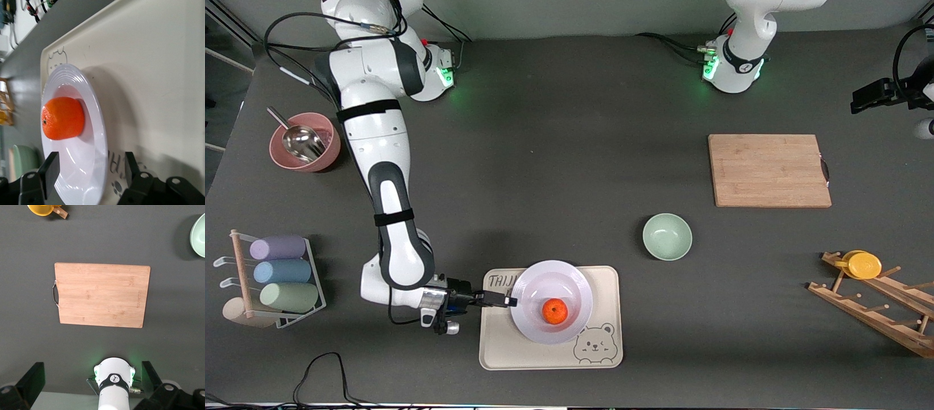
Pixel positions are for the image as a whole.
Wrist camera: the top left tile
The orange at (x=62, y=118) lies at roughly 235 mm from the camera.
For the orange at (x=62, y=118), the width is 64 mm.
